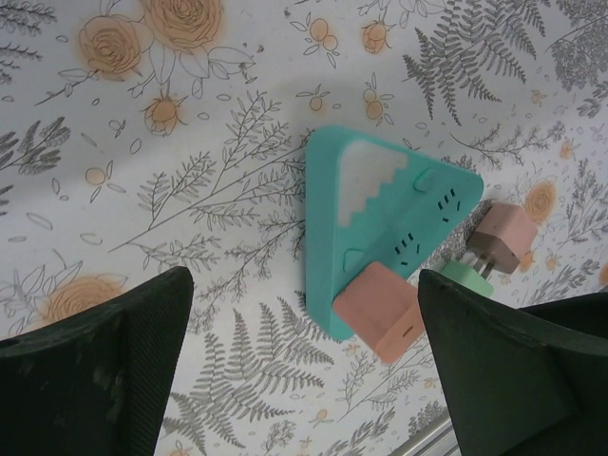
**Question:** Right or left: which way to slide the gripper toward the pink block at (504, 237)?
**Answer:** right

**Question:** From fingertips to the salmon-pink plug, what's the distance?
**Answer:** 6.8 centimetres

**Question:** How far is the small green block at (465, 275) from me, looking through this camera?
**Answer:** 28.9 centimetres

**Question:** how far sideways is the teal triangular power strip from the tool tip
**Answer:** 4.2 centimetres to the right

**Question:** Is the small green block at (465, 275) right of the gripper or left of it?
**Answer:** right

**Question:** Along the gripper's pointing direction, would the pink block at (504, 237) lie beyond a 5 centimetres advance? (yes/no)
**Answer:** yes

